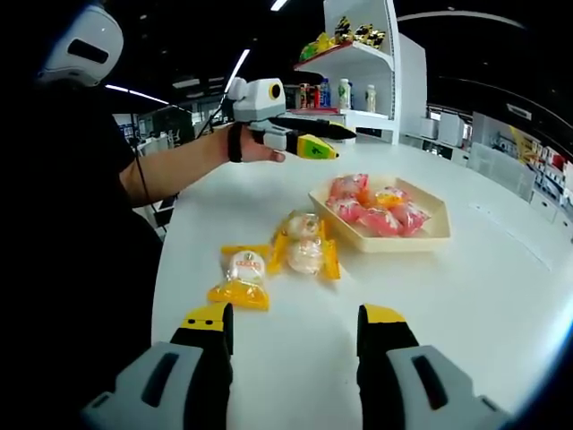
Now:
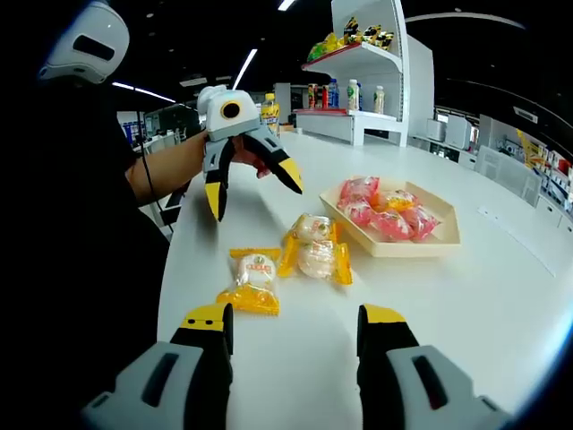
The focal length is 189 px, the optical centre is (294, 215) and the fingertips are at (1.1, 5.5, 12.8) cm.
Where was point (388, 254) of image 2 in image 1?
[377, 249]
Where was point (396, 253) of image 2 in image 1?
[385, 248]
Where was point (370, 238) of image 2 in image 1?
[358, 234]
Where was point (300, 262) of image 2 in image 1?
[289, 259]
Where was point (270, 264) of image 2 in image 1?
[259, 260]
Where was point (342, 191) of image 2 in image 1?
[331, 188]
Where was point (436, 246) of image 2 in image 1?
[426, 241]
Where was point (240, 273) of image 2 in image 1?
[230, 269]
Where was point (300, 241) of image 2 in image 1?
[289, 238]
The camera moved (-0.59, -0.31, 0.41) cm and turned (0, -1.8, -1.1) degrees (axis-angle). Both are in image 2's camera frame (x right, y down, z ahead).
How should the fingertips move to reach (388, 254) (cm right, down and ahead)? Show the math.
In image 1: (377, 249)
Lens distortion: small
With the camera's turn undone = (377, 249) rotated by (0, 1.8, 1.1) degrees = (384, 251)
Shift in x = 384 - 388 = -4 px, too small to triangulate
Depth by eye ≈ 17.2 cm
Right of the camera ≈ 9.5 cm
Down from the camera ≈ 4.0 cm
From the fingertips = (right, down, depth) - fingertips = (9.5, 4.0, 17.2) - (1.1, 5.5, 12.8) = (8.4, -1.5, 4.4) cm
Between the fingers? no
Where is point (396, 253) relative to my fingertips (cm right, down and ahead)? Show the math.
In image 1: (385, 248)
Lens distortion: too large to triangulate
Depth by eye ≈ 17.1 cm
Right of the camera ≈ 10.4 cm
Down from the camera ≈ 3.9 cm
From the fingertips = (right, down, depth) - fingertips = (10.4, 3.9, 17.1) - (1.1, 5.5, 12.8) = (9.3, -1.6, 4.3) cm
Between the fingers? no
